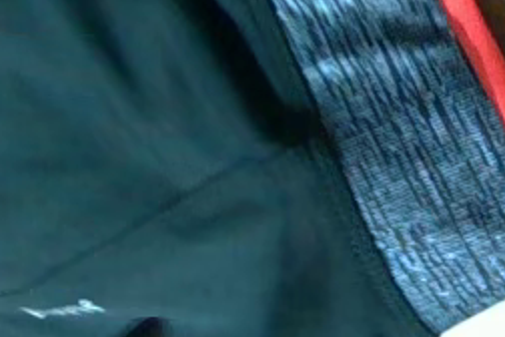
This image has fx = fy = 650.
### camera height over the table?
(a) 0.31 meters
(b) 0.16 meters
b

